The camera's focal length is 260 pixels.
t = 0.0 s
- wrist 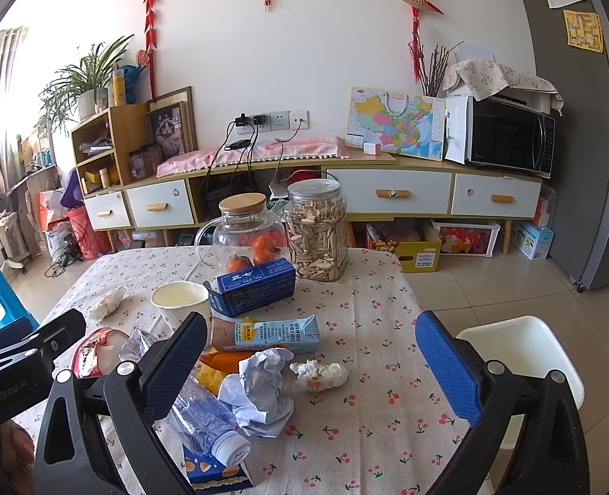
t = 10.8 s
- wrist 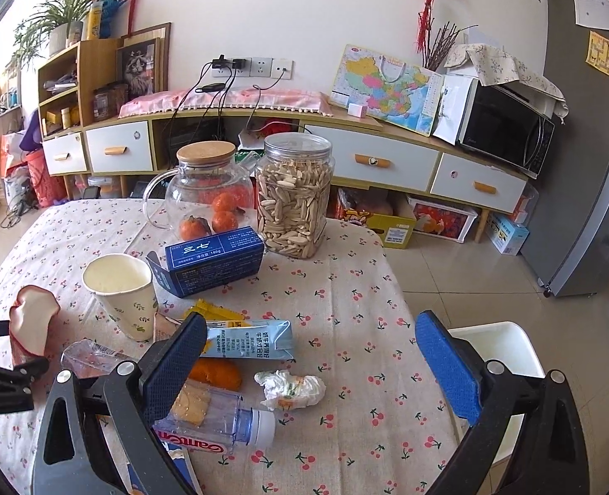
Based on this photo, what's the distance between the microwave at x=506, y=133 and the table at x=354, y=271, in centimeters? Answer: ~84.0 cm.
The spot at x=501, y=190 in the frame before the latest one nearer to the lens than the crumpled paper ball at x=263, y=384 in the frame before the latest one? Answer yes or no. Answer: No.
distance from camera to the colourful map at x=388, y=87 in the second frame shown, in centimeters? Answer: ~81.4 cm.
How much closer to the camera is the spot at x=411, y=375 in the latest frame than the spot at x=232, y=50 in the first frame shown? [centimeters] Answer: 67.4 cm.
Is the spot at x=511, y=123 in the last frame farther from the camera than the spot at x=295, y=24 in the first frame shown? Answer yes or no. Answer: No.
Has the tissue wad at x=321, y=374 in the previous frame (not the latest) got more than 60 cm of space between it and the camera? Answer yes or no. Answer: No.
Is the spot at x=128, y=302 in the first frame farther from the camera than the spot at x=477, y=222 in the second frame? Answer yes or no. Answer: No.
